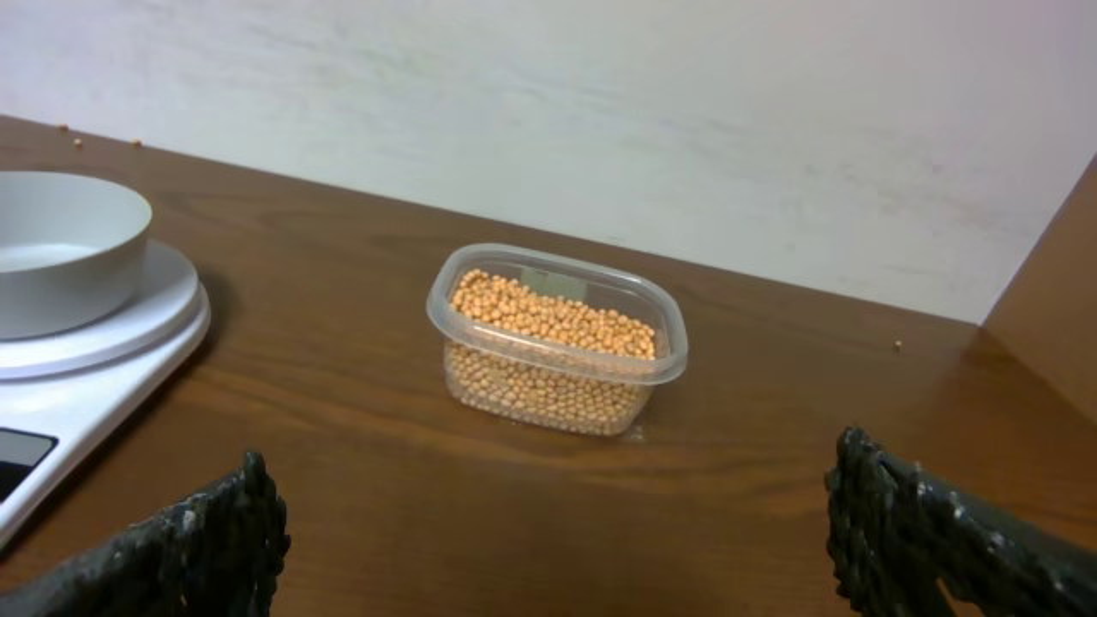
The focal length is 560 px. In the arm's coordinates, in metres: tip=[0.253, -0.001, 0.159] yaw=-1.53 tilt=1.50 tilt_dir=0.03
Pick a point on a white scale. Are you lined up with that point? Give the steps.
White scale: pixel (86, 371)
Where the gripper would land if lowered straight down: below the image
Offset right in the image: about -0.215 m
Offset up in the image: about 0.165 m
Image right, in the arm's axes = (cos(yaw), sin(yaw)) = (cos(-1.53), sin(-1.53)) = (0.041, -0.999)
Image up, in the arm's axes = (-sin(yaw), cos(yaw)) = (0.999, 0.041)
Move = offset right * image right + offset up * image up = -0.215 * (0.041, -0.999) + 0.165 * (0.999, 0.041) = (0.156, 0.222) m
New position = tip + move = (0.253, -0.001) + (0.156, 0.222) = (0.409, 0.221) m
Length of the move = sqrt(0.156^2 + 0.222^2) = 0.271 m
Lined up (within 0.02 m)? 0.271 >= 0.02, so no
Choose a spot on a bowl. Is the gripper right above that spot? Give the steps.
Bowl: pixel (74, 216)
Where the gripper would land if lowered straight down: below the image
Offset right in the image: about -0.270 m
Offset up in the image: about 0.245 m
Image right, in the arm's axes = (cos(yaw), sin(yaw)) = (cos(-1.53), sin(-1.53)) = (0.041, -0.999)
Image up, in the arm's axes = (-sin(yaw), cos(yaw)) = (0.999, 0.041)
Move = offset right * image right + offset up * image up = -0.270 * (0.041, -0.999) + 0.245 * (0.999, 0.041) = (0.234, 0.280) m
New position = tip + move = (0.253, -0.001) + (0.234, 0.280) = (0.487, 0.279) m
Length of the move = sqrt(0.234^2 + 0.280^2) = 0.365 m
Lined up (within 0.02 m)? 0.365 >= 0.02, so no
